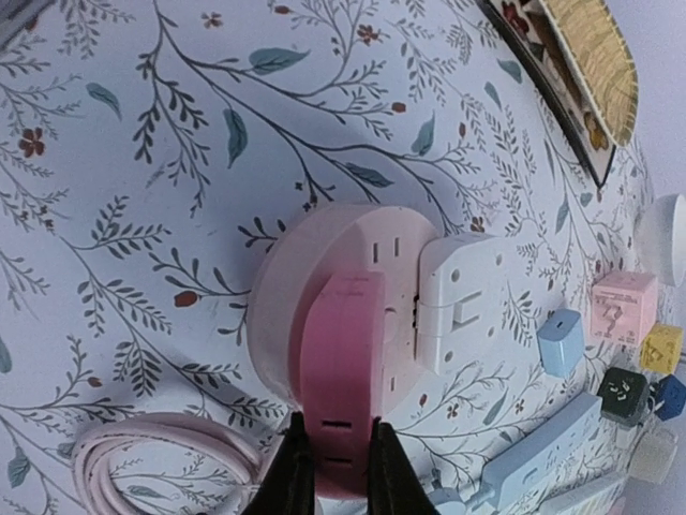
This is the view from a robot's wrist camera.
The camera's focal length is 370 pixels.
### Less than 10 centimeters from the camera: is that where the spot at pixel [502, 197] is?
No

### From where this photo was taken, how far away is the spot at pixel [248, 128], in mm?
160 millimeters

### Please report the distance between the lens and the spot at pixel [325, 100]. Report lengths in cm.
17.6 centimeters

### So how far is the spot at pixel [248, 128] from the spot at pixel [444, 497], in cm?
24.6 centimeters

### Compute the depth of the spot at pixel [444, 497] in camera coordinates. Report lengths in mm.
195 millimeters

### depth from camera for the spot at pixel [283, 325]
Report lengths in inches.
4.9 inches

